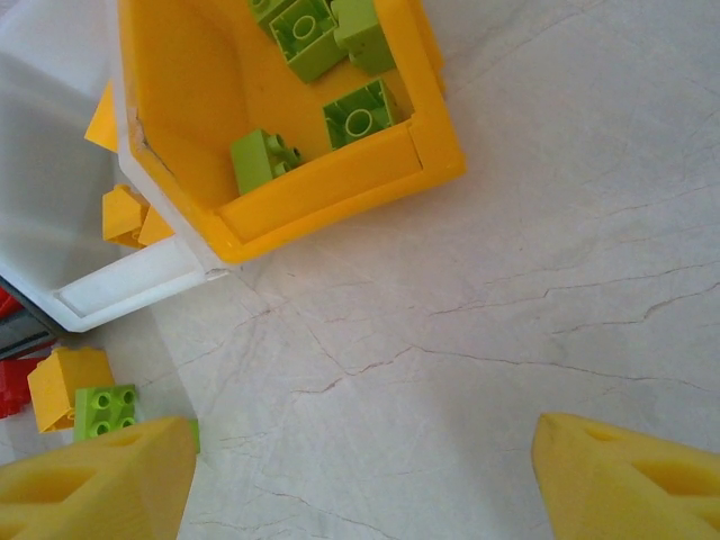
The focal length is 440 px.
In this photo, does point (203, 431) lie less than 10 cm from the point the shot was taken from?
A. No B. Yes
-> A.
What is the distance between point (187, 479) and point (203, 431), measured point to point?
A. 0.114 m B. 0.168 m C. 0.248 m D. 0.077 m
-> B.
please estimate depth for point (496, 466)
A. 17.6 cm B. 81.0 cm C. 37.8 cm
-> A.
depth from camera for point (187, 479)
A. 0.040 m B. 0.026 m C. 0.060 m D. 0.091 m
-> D.
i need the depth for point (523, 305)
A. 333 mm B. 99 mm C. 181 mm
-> C.
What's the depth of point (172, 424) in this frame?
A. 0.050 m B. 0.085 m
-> B.
